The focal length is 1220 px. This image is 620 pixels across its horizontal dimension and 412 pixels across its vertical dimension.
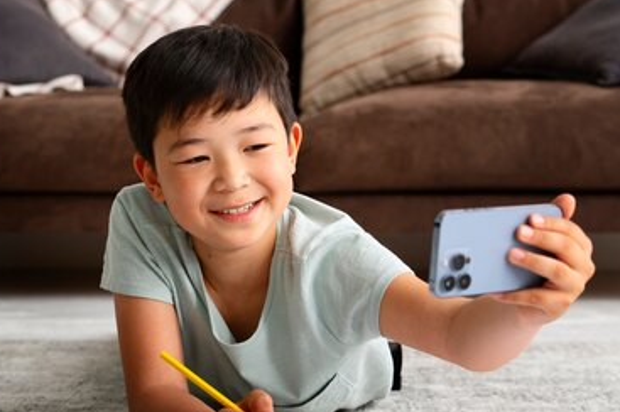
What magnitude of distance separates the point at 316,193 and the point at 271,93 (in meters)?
1.29

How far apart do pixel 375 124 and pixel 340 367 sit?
121 centimetres

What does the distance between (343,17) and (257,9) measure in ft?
0.97

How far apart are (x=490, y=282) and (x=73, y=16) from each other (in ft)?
7.99

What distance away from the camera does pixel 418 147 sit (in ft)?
8.71

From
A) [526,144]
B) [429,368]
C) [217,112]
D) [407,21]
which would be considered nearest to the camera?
[217,112]

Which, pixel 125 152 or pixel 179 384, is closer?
pixel 179 384

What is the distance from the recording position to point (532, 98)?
2711 mm

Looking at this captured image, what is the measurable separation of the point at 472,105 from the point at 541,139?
0.56 feet

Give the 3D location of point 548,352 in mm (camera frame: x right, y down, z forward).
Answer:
(408, 250, 2102)

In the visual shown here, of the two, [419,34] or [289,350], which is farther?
[419,34]

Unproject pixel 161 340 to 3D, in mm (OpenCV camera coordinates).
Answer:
(-179, 162, 1473)

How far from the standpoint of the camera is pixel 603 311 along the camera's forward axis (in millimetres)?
2635

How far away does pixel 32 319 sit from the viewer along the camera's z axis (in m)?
2.58

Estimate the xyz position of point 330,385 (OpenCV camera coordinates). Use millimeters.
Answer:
(26, 228, 1548)

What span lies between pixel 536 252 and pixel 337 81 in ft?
6.47

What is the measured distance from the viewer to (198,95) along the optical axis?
4.47ft

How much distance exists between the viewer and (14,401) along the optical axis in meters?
1.73

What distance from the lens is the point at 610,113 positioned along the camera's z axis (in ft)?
8.70

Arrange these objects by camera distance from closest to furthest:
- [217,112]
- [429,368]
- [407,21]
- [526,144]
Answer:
[217,112], [429,368], [526,144], [407,21]

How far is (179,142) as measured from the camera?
4.47 feet

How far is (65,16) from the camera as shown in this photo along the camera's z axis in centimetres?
335

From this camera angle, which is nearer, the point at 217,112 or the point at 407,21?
the point at 217,112
